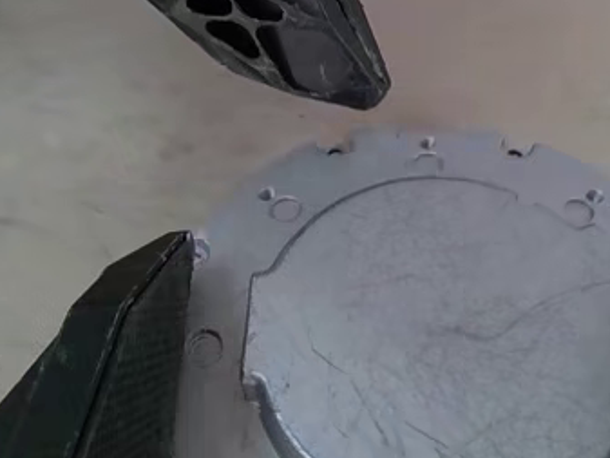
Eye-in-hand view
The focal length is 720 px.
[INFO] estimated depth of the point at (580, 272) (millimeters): 98
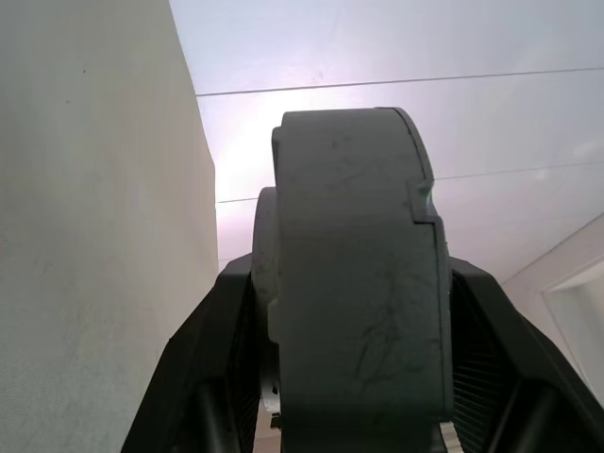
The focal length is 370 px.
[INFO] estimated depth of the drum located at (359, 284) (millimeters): 67
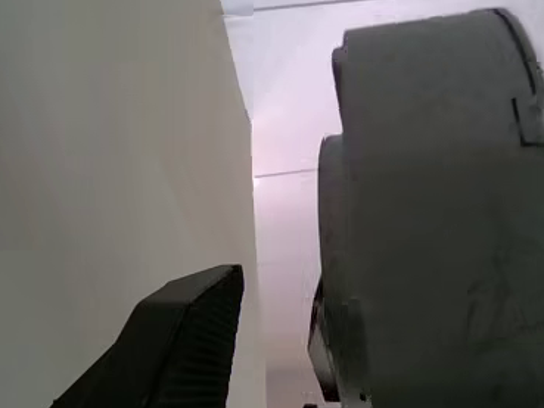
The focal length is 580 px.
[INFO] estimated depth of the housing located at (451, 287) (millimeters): 85
